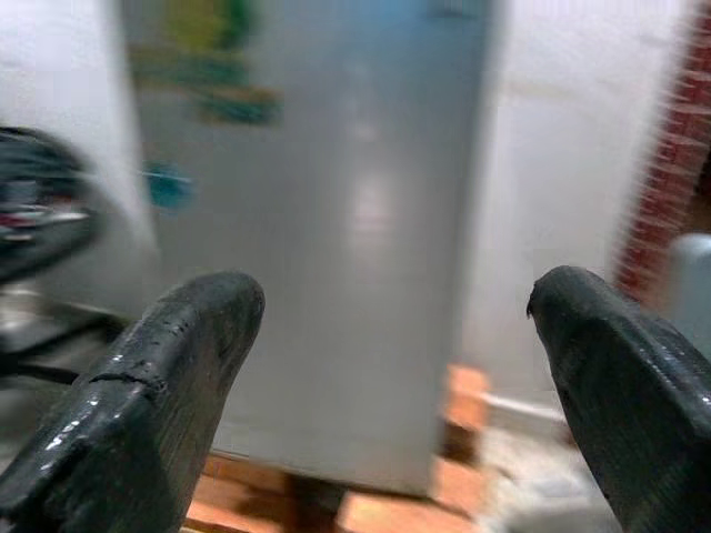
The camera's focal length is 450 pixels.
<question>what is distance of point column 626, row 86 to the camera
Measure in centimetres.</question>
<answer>80.7 cm</answer>
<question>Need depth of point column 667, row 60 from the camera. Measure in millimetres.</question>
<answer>782 mm</answer>
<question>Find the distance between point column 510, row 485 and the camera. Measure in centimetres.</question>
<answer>100.1 cm</answer>
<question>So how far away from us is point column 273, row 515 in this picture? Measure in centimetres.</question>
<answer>85.2 cm</answer>
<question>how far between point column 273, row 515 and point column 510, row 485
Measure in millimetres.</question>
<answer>529 mm</answer>
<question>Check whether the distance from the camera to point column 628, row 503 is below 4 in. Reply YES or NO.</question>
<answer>YES</answer>
